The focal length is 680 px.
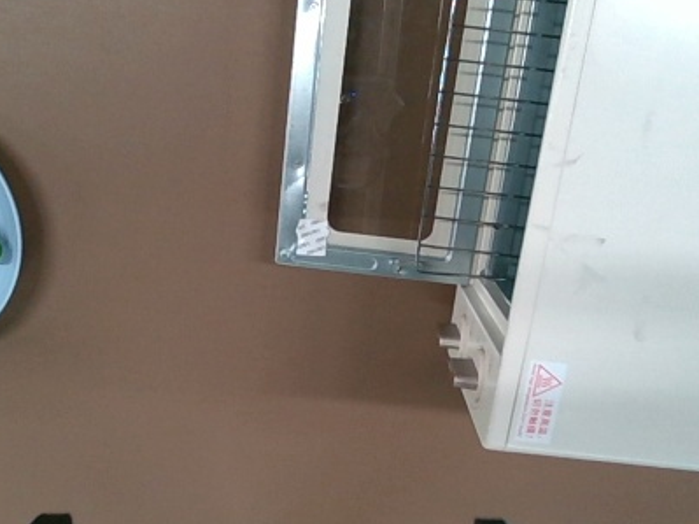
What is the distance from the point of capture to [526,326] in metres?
0.402

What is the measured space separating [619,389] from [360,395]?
27.7cm

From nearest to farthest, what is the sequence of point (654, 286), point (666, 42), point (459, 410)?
point (666, 42)
point (654, 286)
point (459, 410)

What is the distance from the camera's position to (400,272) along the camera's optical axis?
22.32 inches

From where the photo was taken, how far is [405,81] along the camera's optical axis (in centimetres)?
56.9

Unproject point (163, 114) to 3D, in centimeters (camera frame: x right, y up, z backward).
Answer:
(-15.7, 12.4, -56.8)

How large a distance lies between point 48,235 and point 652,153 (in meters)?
0.485

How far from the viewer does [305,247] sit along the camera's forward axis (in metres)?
0.559

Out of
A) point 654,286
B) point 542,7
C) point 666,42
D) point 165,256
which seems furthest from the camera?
point 165,256

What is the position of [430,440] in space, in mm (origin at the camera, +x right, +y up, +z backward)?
(78, -174, -652)

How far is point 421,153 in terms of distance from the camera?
22.99 inches

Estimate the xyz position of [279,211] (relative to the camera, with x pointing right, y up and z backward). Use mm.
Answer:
(-58, 41, -555)

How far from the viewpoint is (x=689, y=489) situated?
0.671 metres

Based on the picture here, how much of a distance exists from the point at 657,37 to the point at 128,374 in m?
0.507

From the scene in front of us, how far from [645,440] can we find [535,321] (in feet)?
0.361

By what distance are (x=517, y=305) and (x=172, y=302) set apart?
0.335 meters

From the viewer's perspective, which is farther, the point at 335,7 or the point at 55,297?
the point at 55,297

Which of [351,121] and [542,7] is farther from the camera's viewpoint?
[351,121]

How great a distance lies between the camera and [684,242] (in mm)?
389

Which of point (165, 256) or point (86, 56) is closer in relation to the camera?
point (86, 56)

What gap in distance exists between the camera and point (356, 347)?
2.054 ft

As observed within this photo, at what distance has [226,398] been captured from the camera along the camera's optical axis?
635mm

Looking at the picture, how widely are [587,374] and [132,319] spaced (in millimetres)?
400
